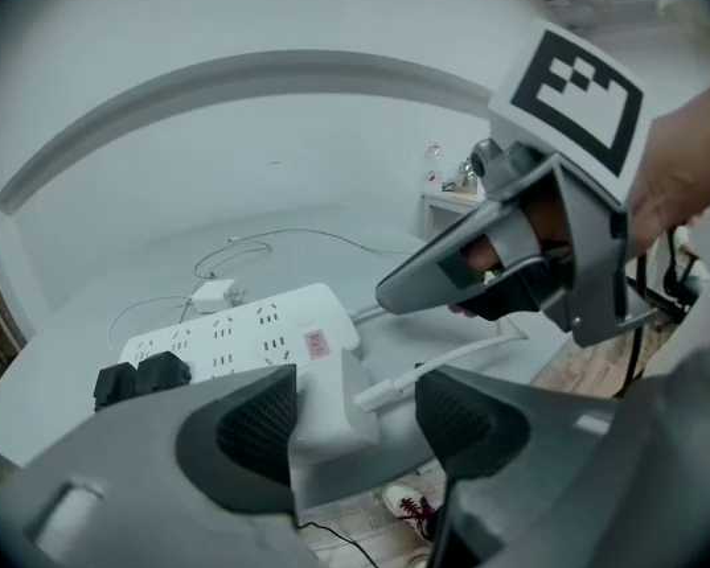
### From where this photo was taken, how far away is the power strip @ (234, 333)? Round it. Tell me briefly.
15 cm from the camera.

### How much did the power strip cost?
Can't tell from the photo.

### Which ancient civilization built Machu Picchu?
The Inca.

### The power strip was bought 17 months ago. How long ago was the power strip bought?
17 months ago.

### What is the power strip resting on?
It is resting on a pale, smooth tabletop.

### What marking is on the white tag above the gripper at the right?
A black and white square marker pattern.

